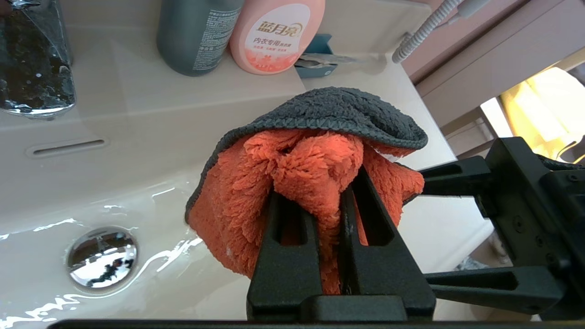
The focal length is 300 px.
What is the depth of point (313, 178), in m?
0.088
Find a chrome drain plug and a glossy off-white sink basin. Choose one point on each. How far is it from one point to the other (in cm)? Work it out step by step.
Chrome drain plug: at (102, 257), depth ~ 36.9 cm
Glossy off-white sink basin: at (137, 151), depth ~ 37.2 cm
Difference in the image plane ~ 13.8 cm
Depth difference = 37.2 - 36.9 = 0.3 cm
Total distance = sqrt(difference in the image plane**2 + depth difference**2) = sqrt(13.8**2 + 0.3**2) = 13.8 cm
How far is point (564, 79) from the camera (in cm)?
83.8
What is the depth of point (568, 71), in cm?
81.2
